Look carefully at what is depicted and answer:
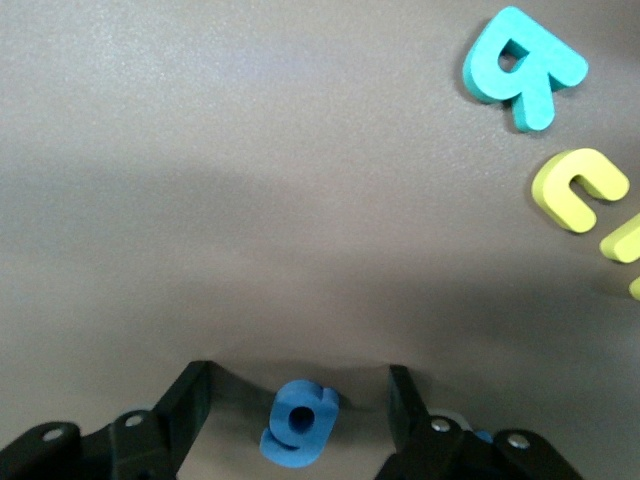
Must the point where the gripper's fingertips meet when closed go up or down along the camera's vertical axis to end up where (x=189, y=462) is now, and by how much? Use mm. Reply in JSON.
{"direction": "down", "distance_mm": 26}

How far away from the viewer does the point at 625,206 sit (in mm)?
135

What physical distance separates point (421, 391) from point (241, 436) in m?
0.073

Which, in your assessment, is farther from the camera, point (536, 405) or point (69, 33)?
point (536, 405)

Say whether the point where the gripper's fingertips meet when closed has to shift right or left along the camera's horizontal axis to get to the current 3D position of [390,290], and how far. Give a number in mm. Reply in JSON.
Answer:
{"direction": "right", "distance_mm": 35}

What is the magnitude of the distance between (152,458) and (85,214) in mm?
90

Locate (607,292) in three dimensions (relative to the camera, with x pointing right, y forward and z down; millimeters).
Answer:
(104, 140, 18)

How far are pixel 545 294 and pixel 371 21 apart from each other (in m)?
0.113

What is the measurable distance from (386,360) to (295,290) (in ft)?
0.143

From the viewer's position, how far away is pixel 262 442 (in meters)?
0.147

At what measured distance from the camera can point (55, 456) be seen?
96mm

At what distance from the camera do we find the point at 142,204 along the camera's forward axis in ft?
0.449

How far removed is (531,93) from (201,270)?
12.6cm

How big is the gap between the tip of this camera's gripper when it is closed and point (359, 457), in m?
0.035

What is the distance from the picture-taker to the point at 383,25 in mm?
125

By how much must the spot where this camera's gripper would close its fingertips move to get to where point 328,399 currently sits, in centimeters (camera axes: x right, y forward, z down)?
(1.2, -2.0, -0.5)

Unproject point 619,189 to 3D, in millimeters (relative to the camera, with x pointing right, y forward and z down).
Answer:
(98, 127, -18)

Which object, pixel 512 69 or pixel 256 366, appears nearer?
pixel 512 69

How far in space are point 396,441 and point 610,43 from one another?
0.494ft

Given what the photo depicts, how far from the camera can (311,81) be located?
129 millimetres

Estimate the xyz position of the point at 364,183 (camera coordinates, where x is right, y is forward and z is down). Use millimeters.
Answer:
(14, 134, -21)

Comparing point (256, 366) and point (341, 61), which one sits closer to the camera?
point (341, 61)

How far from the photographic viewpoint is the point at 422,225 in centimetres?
13.7

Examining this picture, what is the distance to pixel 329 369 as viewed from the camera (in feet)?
0.483

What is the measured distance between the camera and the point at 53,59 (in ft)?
0.422
